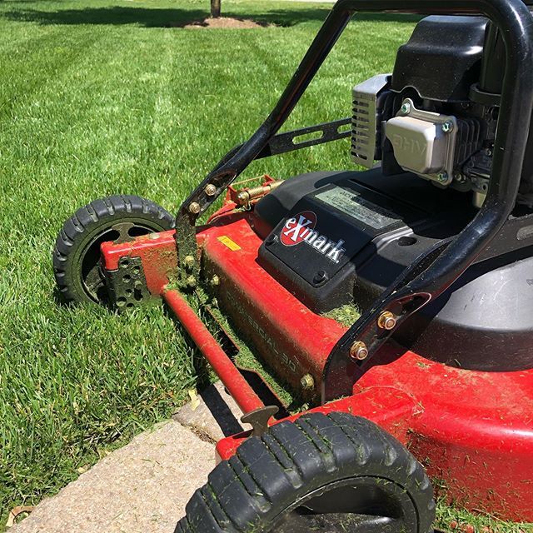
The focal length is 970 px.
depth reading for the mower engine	4.5 feet
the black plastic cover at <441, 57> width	0.5 feet
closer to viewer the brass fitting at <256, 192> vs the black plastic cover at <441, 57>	the black plastic cover
